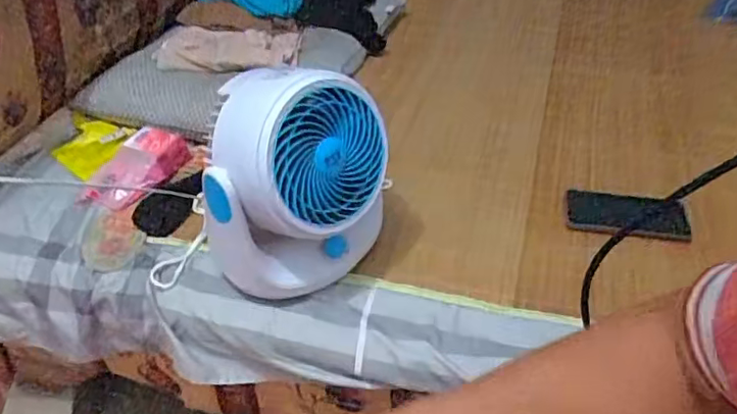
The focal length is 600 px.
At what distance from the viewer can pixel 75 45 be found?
1.019m

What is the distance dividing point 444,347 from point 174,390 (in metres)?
0.418

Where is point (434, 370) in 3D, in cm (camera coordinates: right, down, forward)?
(7.6, 19.0, 69.8)

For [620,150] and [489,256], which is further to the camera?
[620,150]

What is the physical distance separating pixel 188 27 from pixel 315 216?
0.651m

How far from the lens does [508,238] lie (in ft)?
2.797

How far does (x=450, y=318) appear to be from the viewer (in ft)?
2.450

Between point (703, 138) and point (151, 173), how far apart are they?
109.6 centimetres

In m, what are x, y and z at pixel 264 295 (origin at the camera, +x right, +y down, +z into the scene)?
(-0.132, 0.113, 0.768)

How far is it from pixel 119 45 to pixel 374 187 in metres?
0.629

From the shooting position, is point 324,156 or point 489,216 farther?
point 489,216

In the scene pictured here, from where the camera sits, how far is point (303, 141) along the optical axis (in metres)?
0.656

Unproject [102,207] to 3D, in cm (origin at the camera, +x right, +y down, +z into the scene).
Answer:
(-39.6, 0.1, 89.8)

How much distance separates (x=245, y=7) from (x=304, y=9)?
4.73 inches

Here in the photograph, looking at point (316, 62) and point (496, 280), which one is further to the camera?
point (316, 62)

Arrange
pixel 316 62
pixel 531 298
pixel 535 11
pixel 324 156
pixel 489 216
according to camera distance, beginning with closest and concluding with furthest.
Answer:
pixel 324 156 < pixel 531 298 < pixel 489 216 < pixel 316 62 < pixel 535 11

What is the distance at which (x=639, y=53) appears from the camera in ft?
4.500

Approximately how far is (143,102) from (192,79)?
9.4cm

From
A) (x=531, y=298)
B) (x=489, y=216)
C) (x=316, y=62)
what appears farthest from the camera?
(x=316, y=62)

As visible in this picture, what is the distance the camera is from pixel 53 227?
0.859 m

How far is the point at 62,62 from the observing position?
100.6cm

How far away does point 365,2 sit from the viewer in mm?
1332

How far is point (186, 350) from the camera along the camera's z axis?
0.767m
